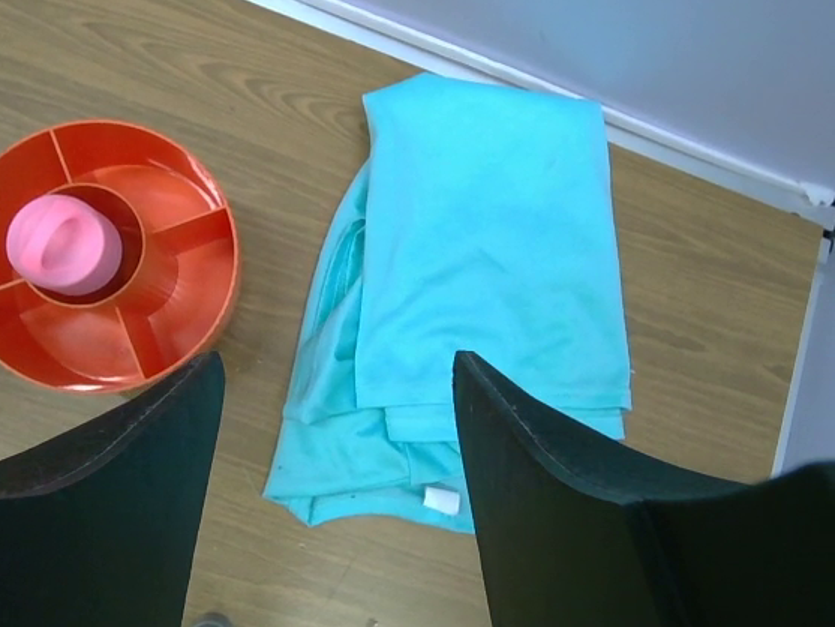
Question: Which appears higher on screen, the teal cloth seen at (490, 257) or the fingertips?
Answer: The teal cloth seen at (490, 257).

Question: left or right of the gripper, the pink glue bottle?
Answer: left

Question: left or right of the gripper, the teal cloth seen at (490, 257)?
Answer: right

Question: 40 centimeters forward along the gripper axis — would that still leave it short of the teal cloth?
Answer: No.

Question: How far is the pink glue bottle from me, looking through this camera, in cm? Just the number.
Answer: 25.6

